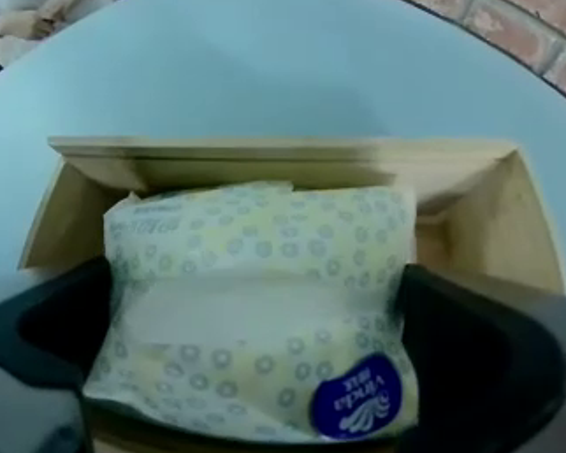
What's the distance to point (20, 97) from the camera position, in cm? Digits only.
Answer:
21.6
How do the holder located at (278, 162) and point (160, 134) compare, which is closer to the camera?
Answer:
holder located at (278, 162)
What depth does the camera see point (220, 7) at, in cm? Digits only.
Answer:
26.2
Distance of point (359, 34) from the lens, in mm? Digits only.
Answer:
245
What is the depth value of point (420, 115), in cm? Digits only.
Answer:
21.0
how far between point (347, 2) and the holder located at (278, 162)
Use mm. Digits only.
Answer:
316
